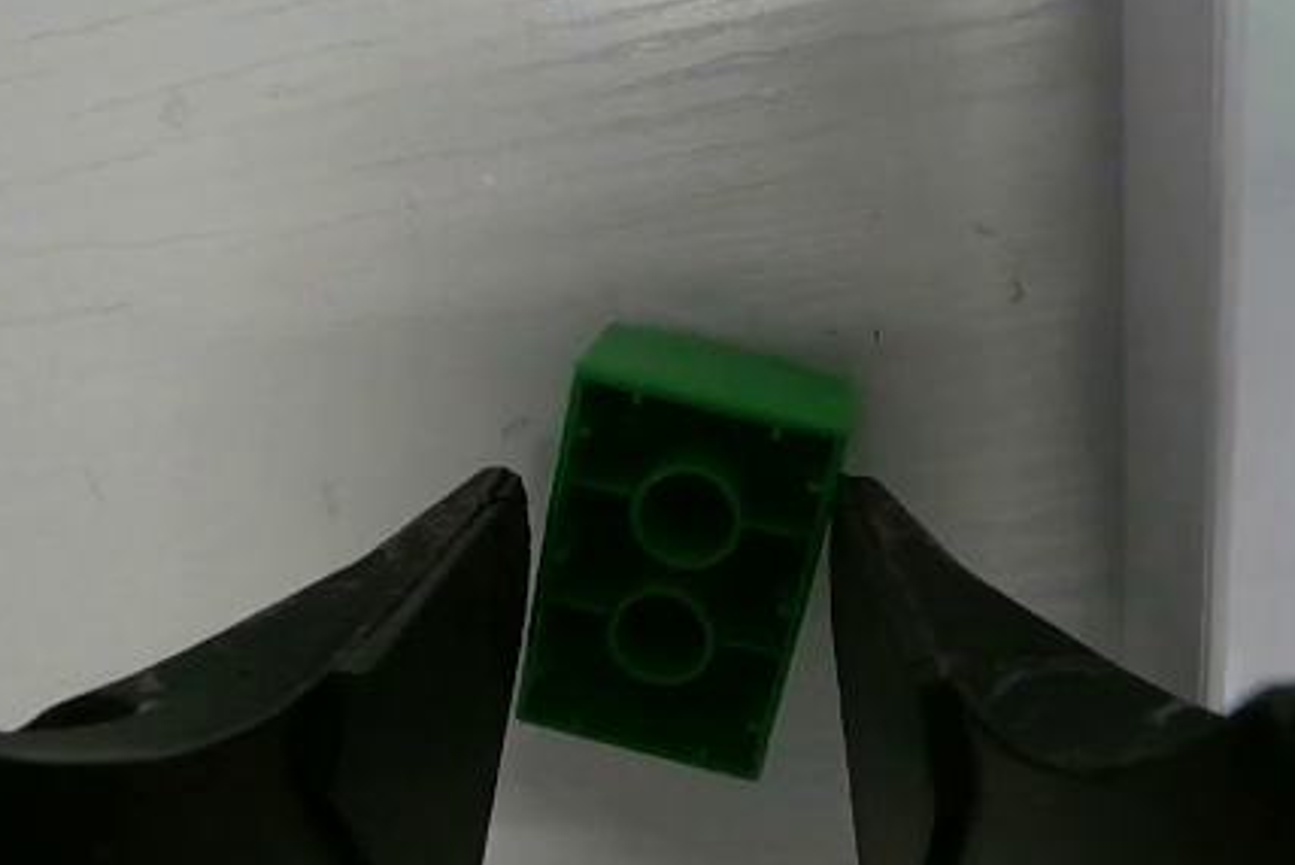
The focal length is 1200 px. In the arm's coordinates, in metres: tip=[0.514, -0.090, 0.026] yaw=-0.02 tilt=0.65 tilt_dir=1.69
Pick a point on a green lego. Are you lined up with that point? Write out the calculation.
Green lego: pixel (702, 447)
Spot straight below the gripper: (674, 500)
Offset right in the image: about 0.004 m
Offset up in the image: about 0.010 m
Image right, in the arm's axes = (cos(yaw), sin(yaw)) = (cos(-0.02), sin(-0.02)) = (1.000, -0.020)
Image up, in the arm's axes = (-sin(yaw), cos(yaw)) = (0.020, 1.000)
Move = offset right * image right + offset up * image up = 0.004 * (1.000, -0.020) + 0.010 * (0.020, 1.000) = (0.004, 0.010) m
Target = tip + move = (0.514, -0.090) + (0.004, 0.010) = (0.518, -0.080) m
Length of the move = sqrt(0.004^2 + 0.010^2) = 0.011 m
Lined up (within 0.02 m)? 0.011 < 0.02, so yes
